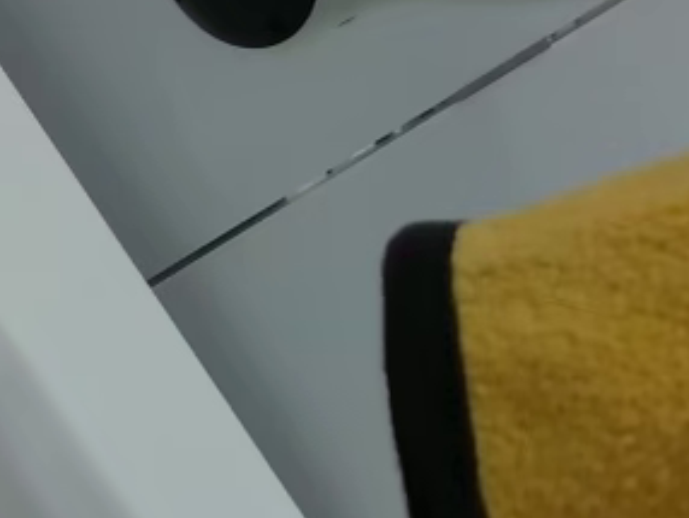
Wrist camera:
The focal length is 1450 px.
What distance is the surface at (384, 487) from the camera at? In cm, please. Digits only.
74.2

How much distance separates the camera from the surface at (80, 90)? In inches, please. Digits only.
27.7

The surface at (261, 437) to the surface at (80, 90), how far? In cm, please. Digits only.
19.6

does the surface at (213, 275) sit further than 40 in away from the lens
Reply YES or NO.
NO

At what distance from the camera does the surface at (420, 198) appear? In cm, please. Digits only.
70.6

